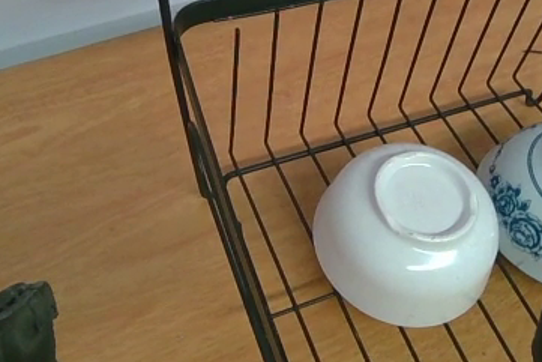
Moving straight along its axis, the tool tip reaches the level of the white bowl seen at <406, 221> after 18.9 cm.
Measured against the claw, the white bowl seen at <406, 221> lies right.
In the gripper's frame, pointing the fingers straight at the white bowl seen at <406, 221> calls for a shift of 5.8 cm right and 11.9 cm down.
